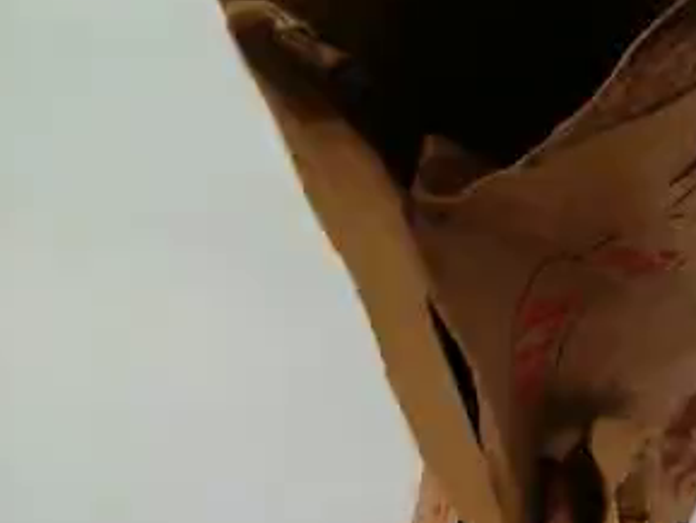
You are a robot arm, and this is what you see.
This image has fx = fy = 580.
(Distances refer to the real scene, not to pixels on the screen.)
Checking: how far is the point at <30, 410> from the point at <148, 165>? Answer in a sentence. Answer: The point at <30, 410> and the point at <148, 165> are 46.1 cm apart.
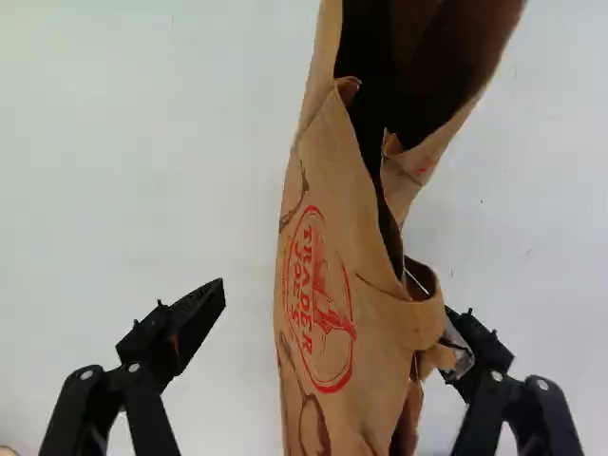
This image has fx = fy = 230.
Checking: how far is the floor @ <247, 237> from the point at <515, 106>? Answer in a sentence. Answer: The floor @ <247, 237> and the point at <515, 106> are 49.6 cm apart.
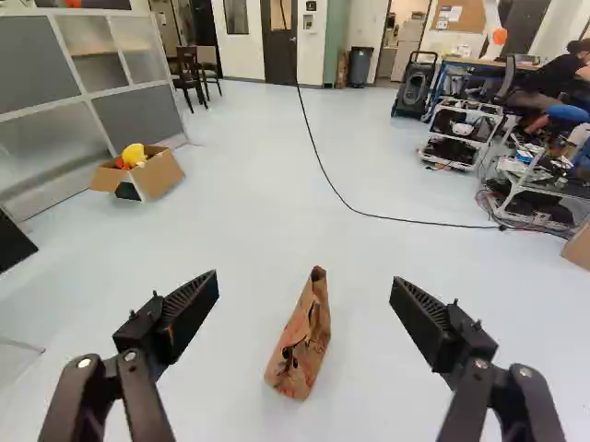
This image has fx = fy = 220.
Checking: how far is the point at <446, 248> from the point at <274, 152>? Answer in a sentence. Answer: The point at <446, 248> and the point at <274, 152> are 200.6 cm apart.
